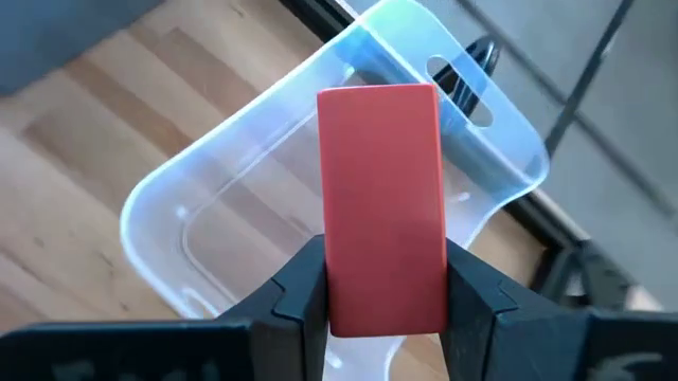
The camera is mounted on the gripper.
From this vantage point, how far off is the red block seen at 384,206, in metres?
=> Approximately 0.084 metres.
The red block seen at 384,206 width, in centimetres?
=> Just about 3.0 centimetres.
